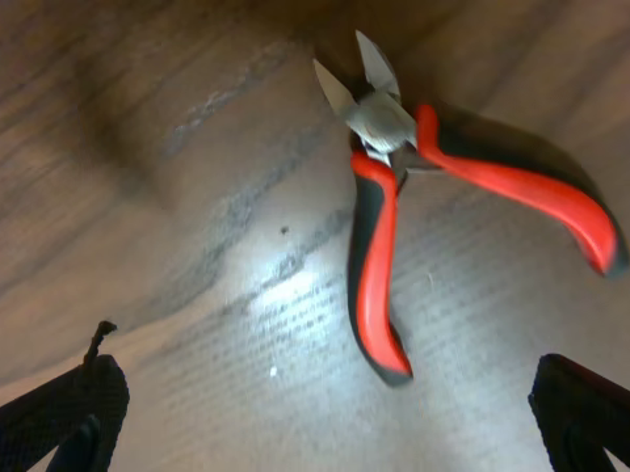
Tell me whether the hand should shift up or down, as the wrist camera sees it, to point at the pliers. Answer in a sentence.
From the wrist cam's viewpoint, getting the tool on the pliers means going up.
Is the pliers further left than the gripper is?
no
